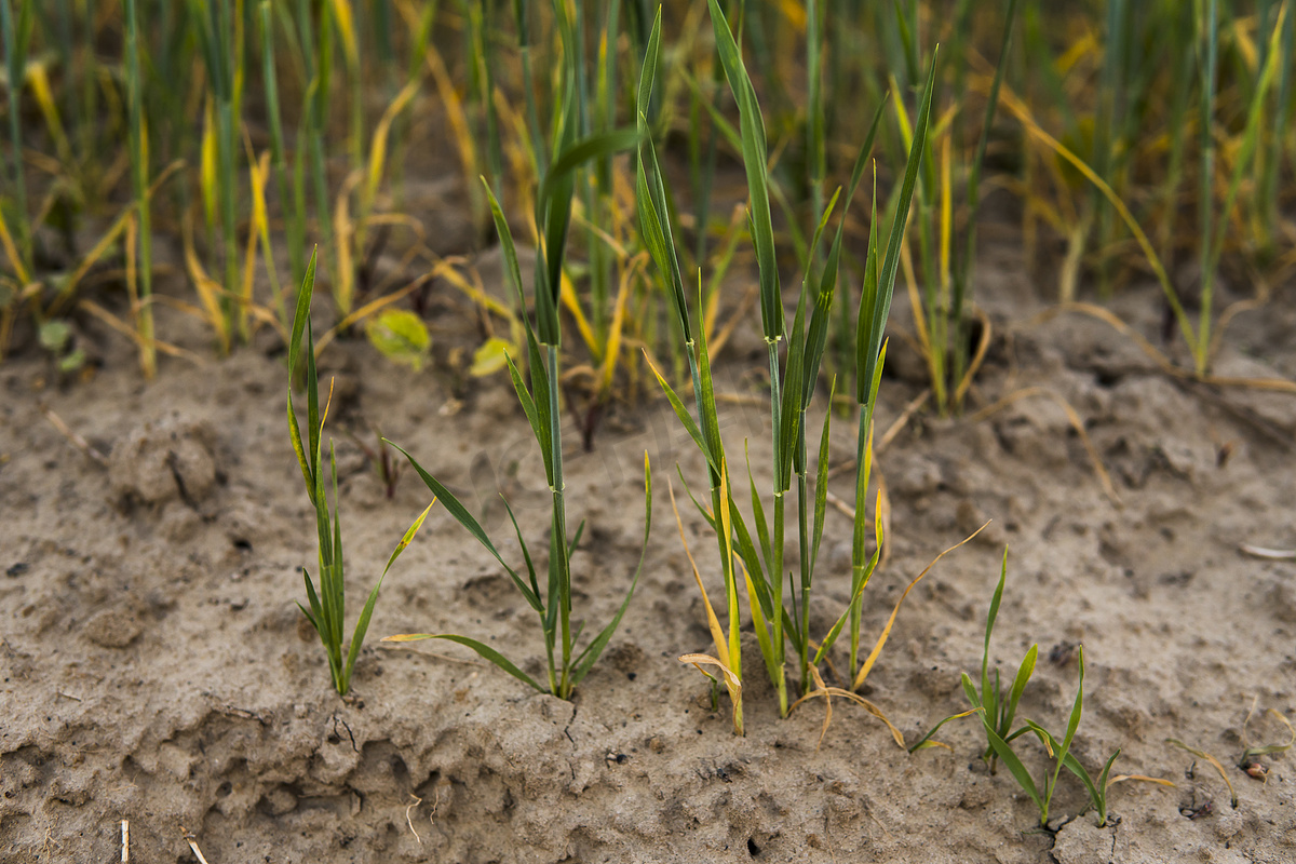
[request] Estimate the distance that separates the yellowing grass blade near <895, 611> and the clump of grass near <549, 404>.
A: 33.7 cm
B: 20.7 cm
[reply] B
[request] Depth estimate for the spot at pixel <439, 657>, please.
A: 37.6 cm
B: 66.9 cm
[reply] B
[request] depth from camera for the spot at pixel <351, 734>
A: 63.0 cm
B: 32.8 cm
[reply] A
[request] distance camera the yellowing grass blade near <895, 611>
A: 62.1 cm
B: 223.7 cm
C: 424.7 cm
D: 117.9 cm
[reply] A
[request] I want to know how far the clump of grass near <549, 404> is from the camera.
A: 236.1 cm
B: 116.5 cm
C: 57.5 cm
D: 28.4 cm
[reply] C
[request] Estimate the true distance between the spot at pixel <439, 657> and the spot at pixel <355, 727>.
A: 11.2 cm
B: 6.0 cm
C: 20.7 cm
[reply] B
[request] Camera-to-spot at pixel <945, 680> range?
A: 15.4 cm
B: 65.7 cm
C: 31.8 cm
D: 7.4 cm
[reply] B
